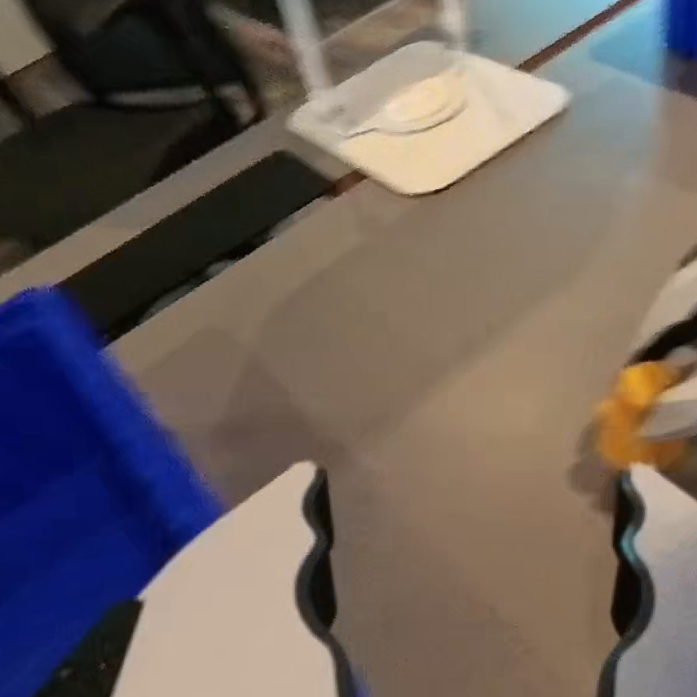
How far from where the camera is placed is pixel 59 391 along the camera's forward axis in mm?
432

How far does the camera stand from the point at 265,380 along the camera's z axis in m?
0.464

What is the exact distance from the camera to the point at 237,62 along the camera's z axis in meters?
1.644

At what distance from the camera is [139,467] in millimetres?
302

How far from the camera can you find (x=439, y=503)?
34.5 centimetres
